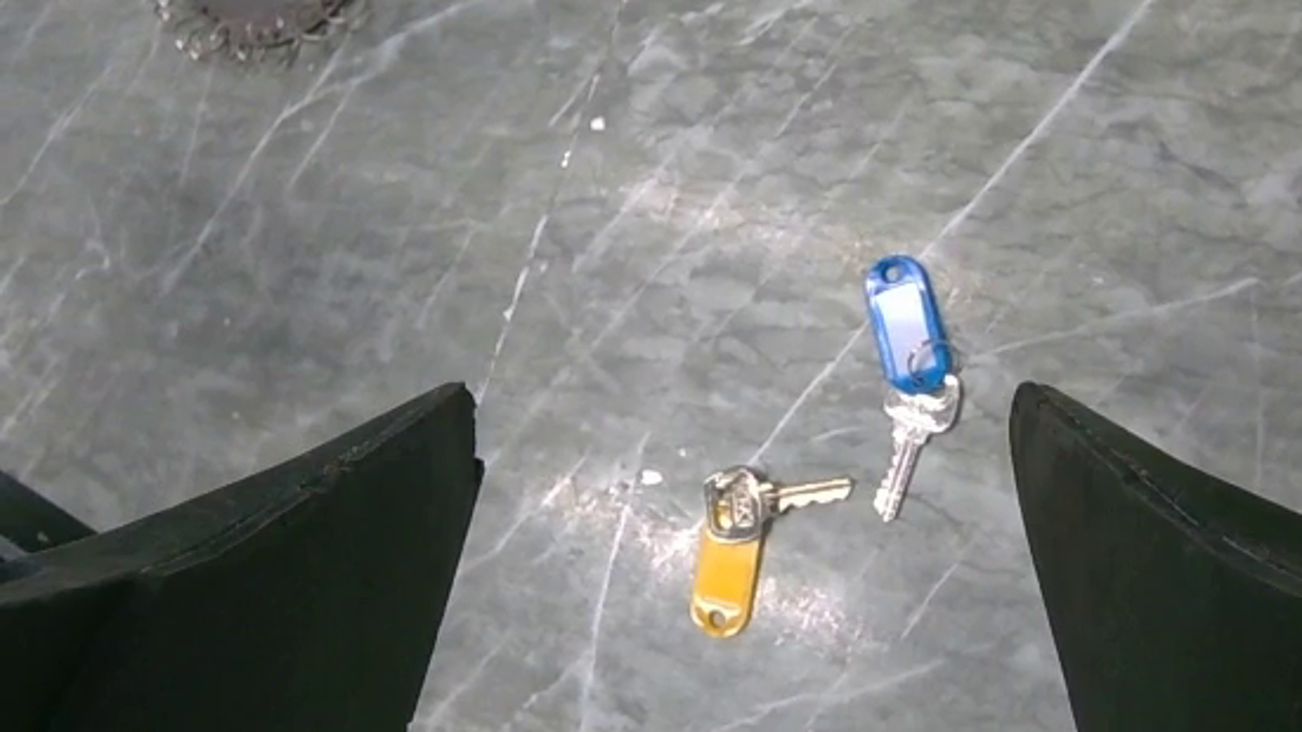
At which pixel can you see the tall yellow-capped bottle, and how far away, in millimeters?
I don't see any tall yellow-capped bottle in this image.

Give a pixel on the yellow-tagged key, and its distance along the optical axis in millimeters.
(728, 574), 325 millimetres

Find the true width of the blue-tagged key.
Looks like 24 millimetres.

